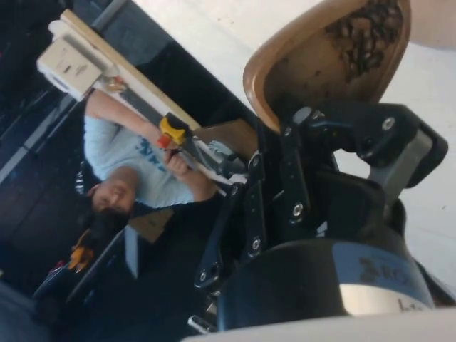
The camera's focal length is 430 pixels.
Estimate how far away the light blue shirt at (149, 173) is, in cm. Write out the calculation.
Physical size ≈ 52.6 cm
Endpoints: (84, 137), (193, 198)
Apparent size = sqrt((193 - 84)^2 + (198 - 137)^2) = 125 px
Distance from the camera = focal length * physical size / apparent size = 430 * 52.6 / 125 = 180.9 cm
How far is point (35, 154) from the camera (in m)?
4.318
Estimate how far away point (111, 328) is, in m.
3.260
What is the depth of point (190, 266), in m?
2.948
